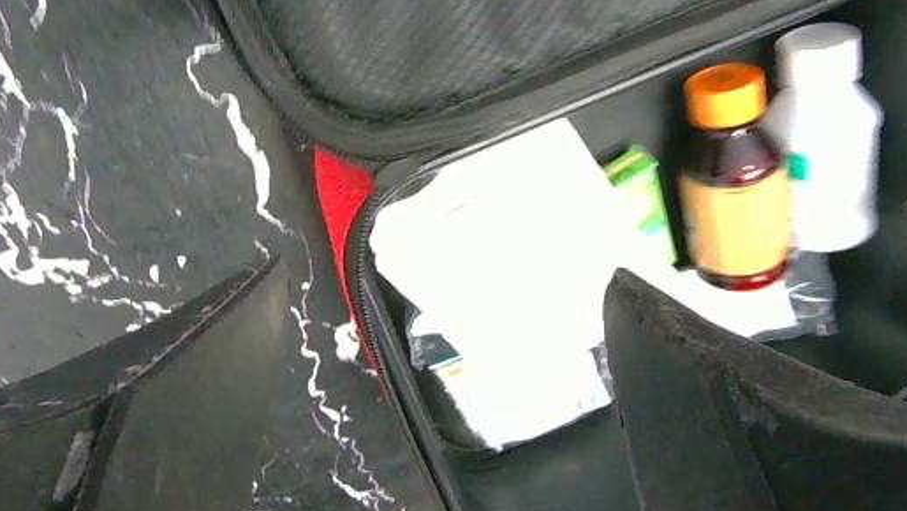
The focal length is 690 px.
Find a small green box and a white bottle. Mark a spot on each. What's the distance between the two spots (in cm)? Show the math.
Small green box: at (633, 175), depth ≈ 29.8 cm
White bottle: at (825, 118), depth ≈ 29.7 cm
Difference across the image ≈ 8.7 cm
Depth difference = 29.8 - 29.7 = 0.1 cm
Distance = √(difference across the image² + depth difference²) = √(8.7² + 0.1²) = 8.7 cm
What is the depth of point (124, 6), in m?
0.24
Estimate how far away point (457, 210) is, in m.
0.26
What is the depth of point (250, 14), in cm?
17.5
